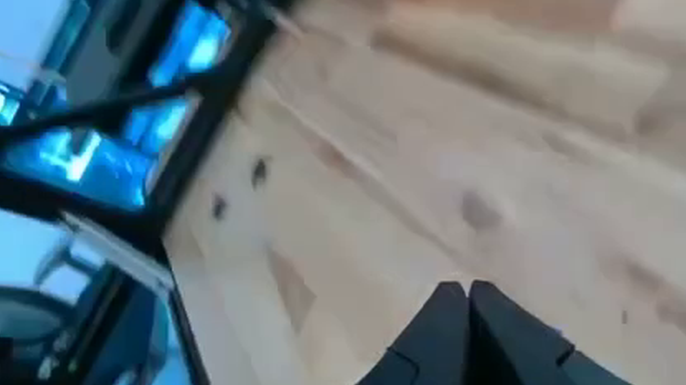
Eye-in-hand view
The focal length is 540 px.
Please report the distance between the lens and the point at (x=290, y=194).
Answer:
I'd estimate 486 mm.
From where this photo was taken, how far away is the point at (x=109, y=40)?
Answer:
Looks like 1082 mm.
What's the distance between the point at (x=109, y=40) and the point at (x=666, y=116)?
Answer:
They're about 1060 mm apart.
Determine whether the point at (x=138, y=332) is positioned farther from the camera than the point at (x=2, y=104).
Answer:
No.
Is the distance from the camera to the point at (x=463, y=207) greater than the distance to the point at (x=666, y=116)?
Answer:
Yes.
